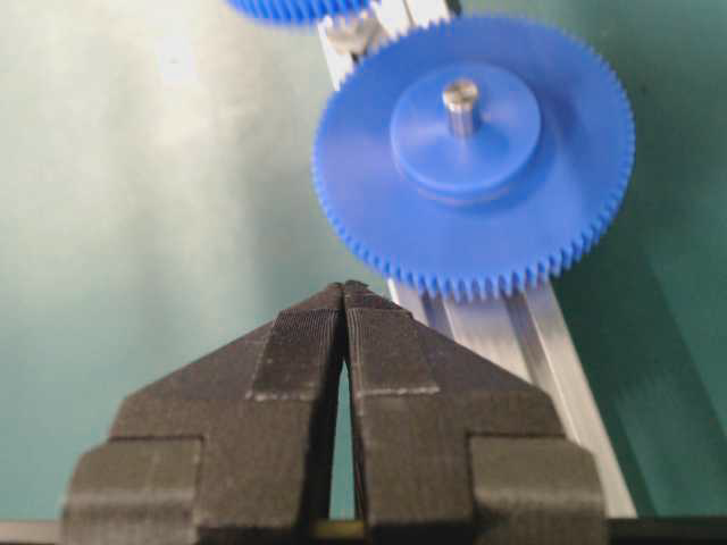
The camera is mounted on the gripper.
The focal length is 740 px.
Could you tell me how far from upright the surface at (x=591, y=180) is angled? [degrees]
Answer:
88°
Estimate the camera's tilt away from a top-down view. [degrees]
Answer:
26°
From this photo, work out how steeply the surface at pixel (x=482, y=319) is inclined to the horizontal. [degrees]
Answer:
7°
